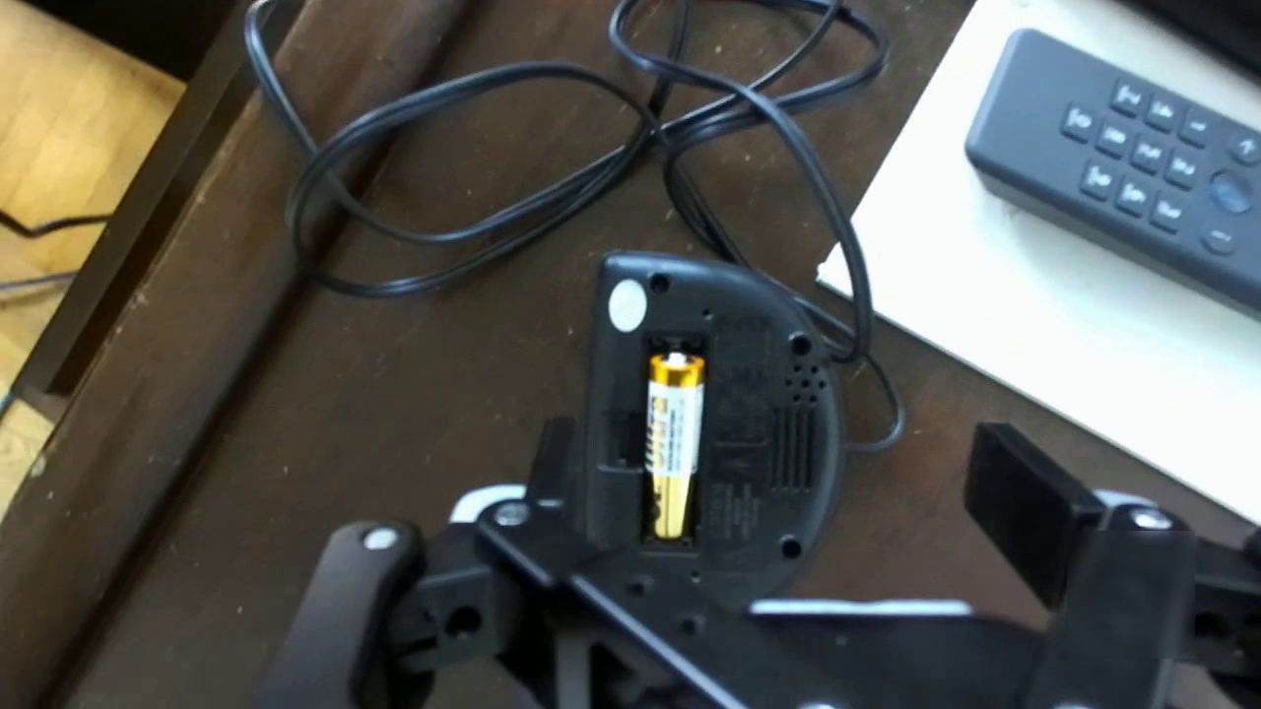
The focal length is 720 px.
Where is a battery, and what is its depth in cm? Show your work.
Pixel: (676, 442)
Endpoints: (669, 540), (677, 352)
Span in pixels = √((677 - 669)² + (540 - 352)²) = 188 px
Physical span ≈ 5.0 cm
Distance = focal length × physical span / span in pixels = 720 × 5.0 / 188 = 19.1 cm
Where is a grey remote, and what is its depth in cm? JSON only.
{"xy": [1122, 168], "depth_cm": 18.4}
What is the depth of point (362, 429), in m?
0.24
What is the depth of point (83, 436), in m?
0.22
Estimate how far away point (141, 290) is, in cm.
21.7
